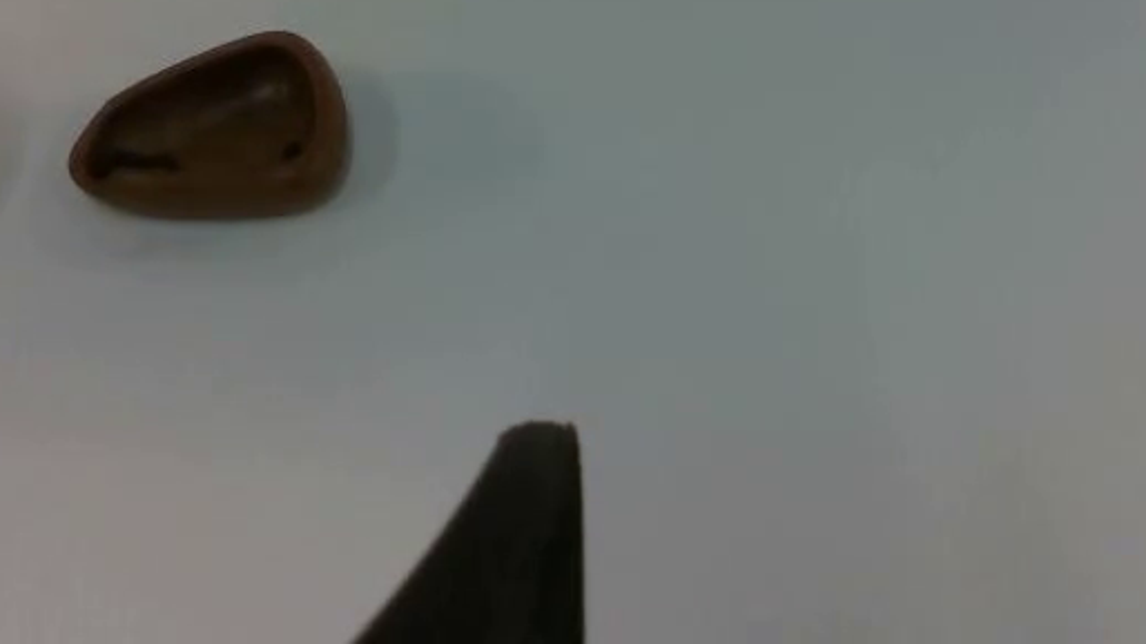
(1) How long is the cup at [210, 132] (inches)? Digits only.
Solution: 3.8
